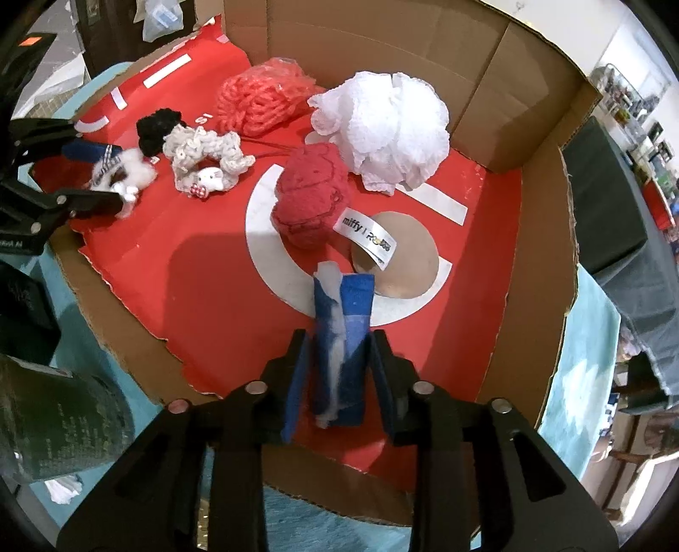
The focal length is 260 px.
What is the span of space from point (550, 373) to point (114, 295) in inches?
8.25

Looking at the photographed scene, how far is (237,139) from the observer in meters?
0.128

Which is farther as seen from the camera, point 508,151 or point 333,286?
point 508,151

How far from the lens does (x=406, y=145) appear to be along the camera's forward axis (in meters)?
0.133

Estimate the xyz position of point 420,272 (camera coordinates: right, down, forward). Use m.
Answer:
(0.047, 0.001, 0.144)

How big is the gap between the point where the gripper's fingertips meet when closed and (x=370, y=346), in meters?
0.020

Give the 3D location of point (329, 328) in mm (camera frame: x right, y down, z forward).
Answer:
(-4, 25, 116)

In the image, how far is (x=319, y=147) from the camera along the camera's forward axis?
0.142m

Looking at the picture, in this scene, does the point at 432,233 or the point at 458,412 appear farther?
the point at 432,233

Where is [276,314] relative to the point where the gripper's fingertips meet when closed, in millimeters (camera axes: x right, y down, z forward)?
(-33, -14, 4)

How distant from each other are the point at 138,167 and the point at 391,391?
0.216 m

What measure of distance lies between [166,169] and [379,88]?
0.163m

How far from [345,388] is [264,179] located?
0.444 ft

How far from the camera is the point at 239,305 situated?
13.1 cm

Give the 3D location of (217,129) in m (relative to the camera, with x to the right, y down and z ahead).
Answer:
(-0.100, -0.119, 0.181)

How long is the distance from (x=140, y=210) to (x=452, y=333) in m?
0.220

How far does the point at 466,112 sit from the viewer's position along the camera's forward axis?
0.552 feet

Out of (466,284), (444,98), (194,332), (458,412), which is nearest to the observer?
(458,412)

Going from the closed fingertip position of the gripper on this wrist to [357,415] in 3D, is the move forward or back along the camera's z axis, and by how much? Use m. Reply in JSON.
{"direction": "back", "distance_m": 0.025}

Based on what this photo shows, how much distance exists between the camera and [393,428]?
0.207 feet

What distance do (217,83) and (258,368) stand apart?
0.275 meters

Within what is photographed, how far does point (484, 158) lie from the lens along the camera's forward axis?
0.192m

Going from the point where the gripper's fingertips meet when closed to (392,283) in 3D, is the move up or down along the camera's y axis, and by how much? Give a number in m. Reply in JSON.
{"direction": "up", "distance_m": 0.030}

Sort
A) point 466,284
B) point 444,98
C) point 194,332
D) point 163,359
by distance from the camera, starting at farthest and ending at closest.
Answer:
1. point 444,98
2. point 466,284
3. point 194,332
4. point 163,359

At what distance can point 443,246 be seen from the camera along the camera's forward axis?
0.163 metres

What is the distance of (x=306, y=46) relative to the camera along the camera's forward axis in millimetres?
181

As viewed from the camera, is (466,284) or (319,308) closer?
(319,308)
